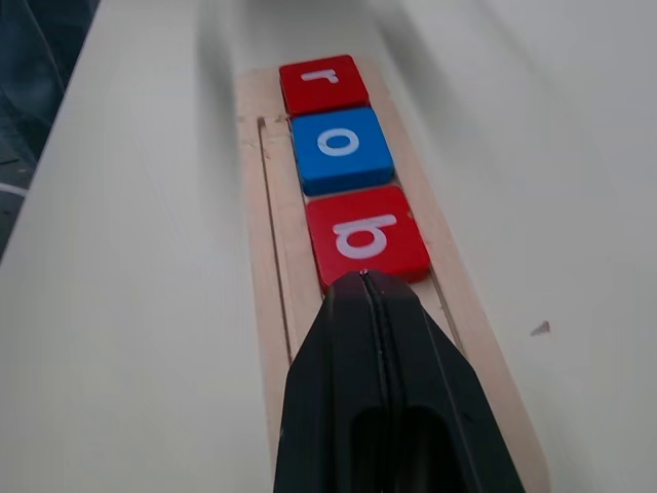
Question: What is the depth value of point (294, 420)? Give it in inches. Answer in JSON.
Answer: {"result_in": 2.4}

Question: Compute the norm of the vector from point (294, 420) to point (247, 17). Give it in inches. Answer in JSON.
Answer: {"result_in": 8.5}

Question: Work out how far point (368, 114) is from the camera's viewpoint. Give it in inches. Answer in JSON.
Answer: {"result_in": 5.9}

